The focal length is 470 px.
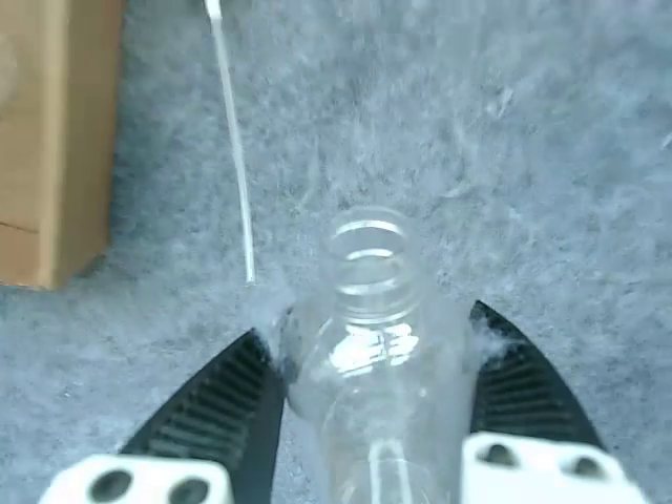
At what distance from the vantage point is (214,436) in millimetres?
87

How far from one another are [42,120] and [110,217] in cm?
4.5

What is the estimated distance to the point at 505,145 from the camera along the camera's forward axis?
0.584 feet

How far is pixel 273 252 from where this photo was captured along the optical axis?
0.20m

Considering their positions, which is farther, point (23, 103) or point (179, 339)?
point (179, 339)

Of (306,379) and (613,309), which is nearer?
(306,379)

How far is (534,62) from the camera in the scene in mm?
167

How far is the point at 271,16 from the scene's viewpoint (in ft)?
0.55

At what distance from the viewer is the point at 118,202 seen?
0.20m

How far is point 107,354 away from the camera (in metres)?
0.23

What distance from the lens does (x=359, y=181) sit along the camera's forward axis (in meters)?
0.19

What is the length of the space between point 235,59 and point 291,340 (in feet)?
0.36

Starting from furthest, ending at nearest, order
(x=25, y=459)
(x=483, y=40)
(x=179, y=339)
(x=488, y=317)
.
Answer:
(x=25, y=459)
(x=179, y=339)
(x=483, y=40)
(x=488, y=317)

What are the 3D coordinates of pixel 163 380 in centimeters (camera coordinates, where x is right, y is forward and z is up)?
(-8.2, 22.7, -6.2)

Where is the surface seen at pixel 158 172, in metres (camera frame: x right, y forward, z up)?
(-0.072, 0.192, 0.031)

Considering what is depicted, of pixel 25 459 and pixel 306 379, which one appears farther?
pixel 25 459

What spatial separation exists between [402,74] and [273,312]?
4.40 inches

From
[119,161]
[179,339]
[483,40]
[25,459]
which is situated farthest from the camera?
[25,459]

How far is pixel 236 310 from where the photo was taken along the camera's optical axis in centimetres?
21.1

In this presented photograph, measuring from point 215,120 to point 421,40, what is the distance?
0.08 m

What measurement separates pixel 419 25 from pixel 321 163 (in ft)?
0.20

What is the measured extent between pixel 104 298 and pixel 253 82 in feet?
0.39

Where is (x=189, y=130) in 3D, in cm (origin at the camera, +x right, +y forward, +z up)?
(-5.7, 18.5, 4.7)
